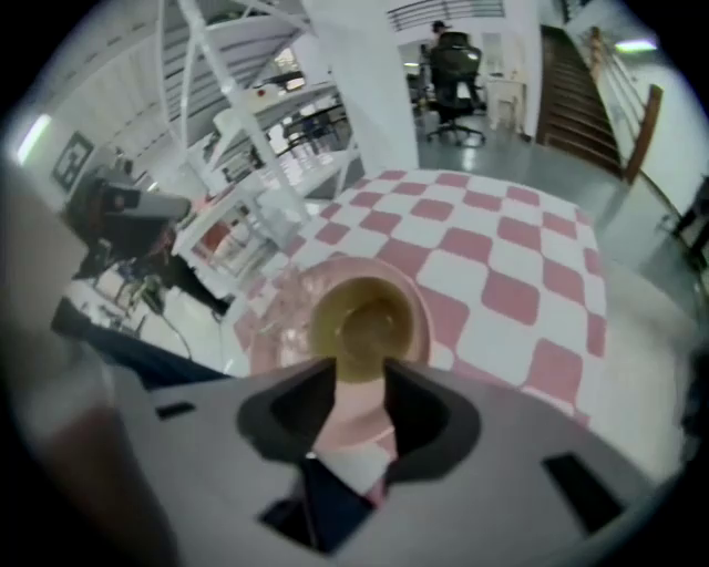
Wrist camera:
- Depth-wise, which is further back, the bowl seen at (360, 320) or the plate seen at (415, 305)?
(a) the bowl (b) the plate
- a
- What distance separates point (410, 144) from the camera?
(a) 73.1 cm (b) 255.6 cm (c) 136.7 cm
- a
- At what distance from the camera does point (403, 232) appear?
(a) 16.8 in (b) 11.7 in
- b
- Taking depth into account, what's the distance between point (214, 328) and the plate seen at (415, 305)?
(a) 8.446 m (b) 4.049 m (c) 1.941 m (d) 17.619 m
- c
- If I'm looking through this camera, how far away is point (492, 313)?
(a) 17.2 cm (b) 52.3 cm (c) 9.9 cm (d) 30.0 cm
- a
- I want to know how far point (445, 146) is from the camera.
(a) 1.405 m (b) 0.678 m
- a
